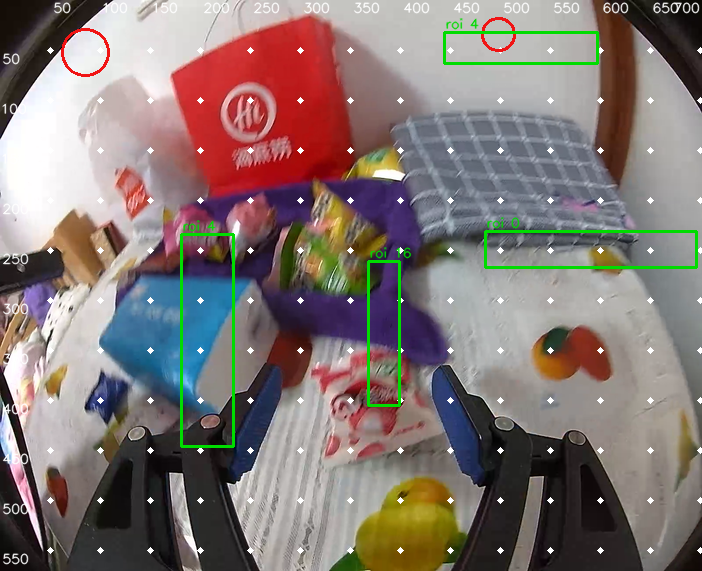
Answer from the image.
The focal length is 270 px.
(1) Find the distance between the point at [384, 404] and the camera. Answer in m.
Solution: 0.142
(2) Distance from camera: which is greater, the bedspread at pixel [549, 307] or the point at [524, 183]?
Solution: point at [524, 183]
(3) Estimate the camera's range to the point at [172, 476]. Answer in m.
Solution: 0.128
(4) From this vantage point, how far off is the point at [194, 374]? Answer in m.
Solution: 0.126
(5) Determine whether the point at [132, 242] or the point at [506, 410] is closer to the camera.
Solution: point at [506, 410]
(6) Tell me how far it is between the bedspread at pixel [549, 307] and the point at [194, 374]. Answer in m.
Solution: 0.261
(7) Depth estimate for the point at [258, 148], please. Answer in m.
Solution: 0.314
